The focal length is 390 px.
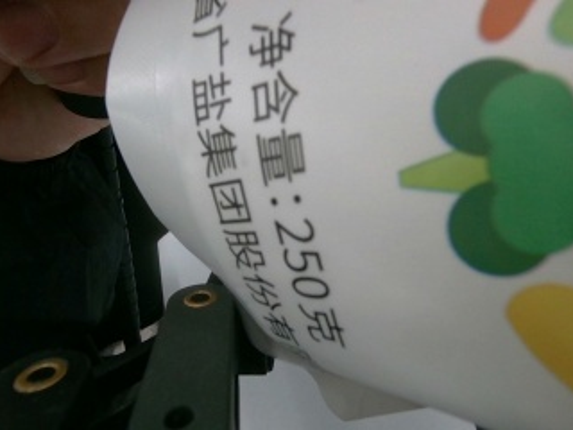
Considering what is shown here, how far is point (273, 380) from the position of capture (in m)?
0.22

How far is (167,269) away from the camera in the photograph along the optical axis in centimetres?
38.0

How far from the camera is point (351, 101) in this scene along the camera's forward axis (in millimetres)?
48

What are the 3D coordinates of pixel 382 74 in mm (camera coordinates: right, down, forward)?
(11, -17, 46)

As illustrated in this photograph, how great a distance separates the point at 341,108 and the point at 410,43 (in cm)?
1.1

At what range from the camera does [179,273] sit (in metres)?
0.36

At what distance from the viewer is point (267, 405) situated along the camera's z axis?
0.701 feet

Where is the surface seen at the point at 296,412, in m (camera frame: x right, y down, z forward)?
(0.005, 0.103, 0.202)

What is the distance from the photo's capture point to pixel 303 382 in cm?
20.9

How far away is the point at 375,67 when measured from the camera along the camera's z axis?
0.150ft

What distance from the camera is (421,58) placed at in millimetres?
43

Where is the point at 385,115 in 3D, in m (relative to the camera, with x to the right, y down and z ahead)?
(0.012, -0.012, 0.046)

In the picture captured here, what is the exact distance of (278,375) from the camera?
0.22m
